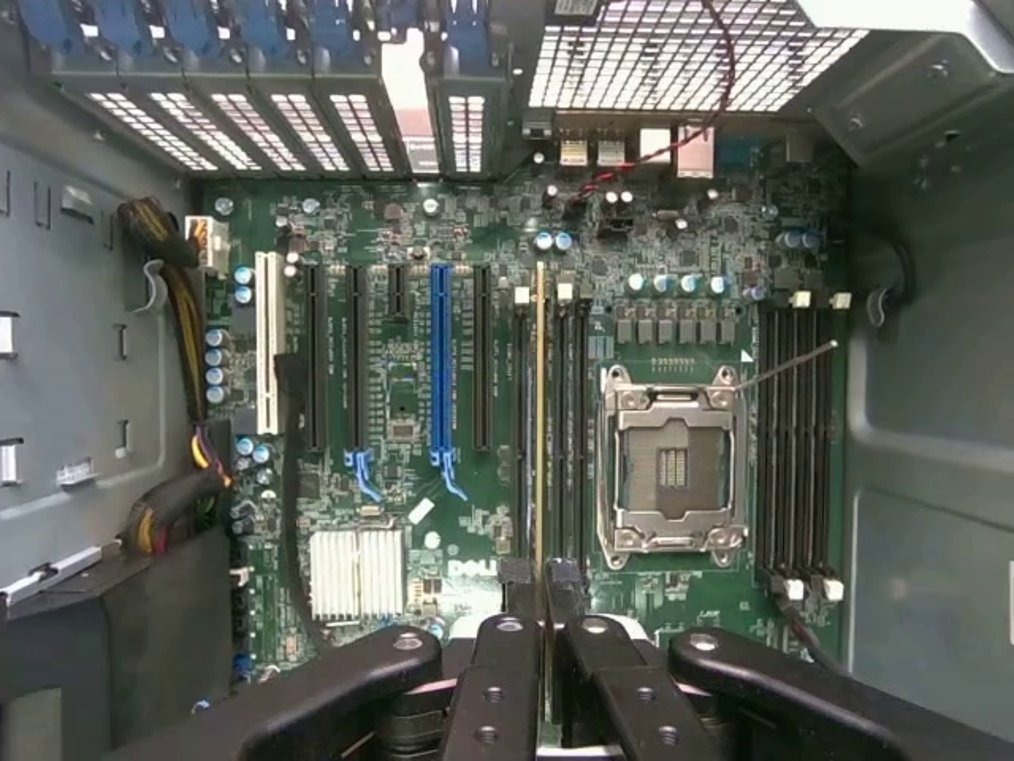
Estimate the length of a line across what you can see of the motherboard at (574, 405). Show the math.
True size ≈ 30.9 cm
Edges: (230, 421), (841, 393)
Size in the image = √((841 - 230)² + (421 - 393)²) = 612 px
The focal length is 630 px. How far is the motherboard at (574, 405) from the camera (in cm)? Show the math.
Depth = focal length × true size / size in the image = 630 × 30.9 / 612 = 31.8 cm
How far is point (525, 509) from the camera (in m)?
0.314
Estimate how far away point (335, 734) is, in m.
0.087
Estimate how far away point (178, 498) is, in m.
0.242
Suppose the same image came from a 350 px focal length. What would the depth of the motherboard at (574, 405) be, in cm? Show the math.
Depth = focal length × true size / size in the image = 350 × 30.9 / 612 = 17.7 cm
